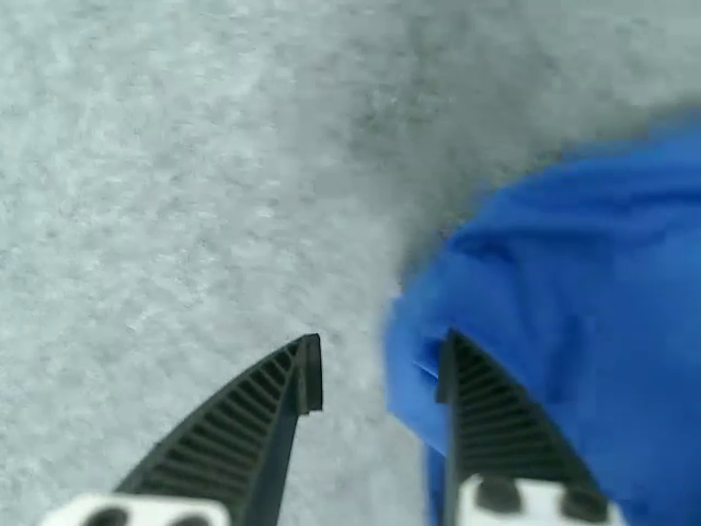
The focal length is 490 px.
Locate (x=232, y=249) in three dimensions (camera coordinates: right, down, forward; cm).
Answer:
(-5.2, -0.7, 22.0)

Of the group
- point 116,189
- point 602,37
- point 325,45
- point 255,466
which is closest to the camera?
point 255,466

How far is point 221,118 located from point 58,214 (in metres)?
0.10

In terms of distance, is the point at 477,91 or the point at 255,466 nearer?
the point at 255,466

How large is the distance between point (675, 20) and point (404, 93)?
0.325ft

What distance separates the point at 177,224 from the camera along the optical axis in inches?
8.85

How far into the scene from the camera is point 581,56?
0.604 feet

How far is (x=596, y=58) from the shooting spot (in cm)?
18.3

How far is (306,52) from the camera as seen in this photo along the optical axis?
206 mm

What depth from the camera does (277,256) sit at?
216mm

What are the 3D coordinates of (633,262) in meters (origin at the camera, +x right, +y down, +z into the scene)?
(0.098, -0.001, 0.172)

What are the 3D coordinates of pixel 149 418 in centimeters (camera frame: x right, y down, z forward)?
(-9.5, 7.3, 23.6)

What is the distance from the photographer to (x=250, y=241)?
218 mm

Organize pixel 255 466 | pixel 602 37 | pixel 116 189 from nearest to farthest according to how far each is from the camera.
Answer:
pixel 255 466, pixel 602 37, pixel 116 189

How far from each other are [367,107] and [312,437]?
143 millimetres

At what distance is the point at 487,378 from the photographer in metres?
0.11

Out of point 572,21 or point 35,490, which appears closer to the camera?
point 572,21

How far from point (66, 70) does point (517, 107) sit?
204mm

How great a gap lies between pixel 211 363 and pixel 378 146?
122mm

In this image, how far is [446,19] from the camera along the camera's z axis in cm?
19.3

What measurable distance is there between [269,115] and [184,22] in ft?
0.19

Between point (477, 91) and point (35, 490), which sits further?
point (35, 490)

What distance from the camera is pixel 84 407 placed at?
0.24 m
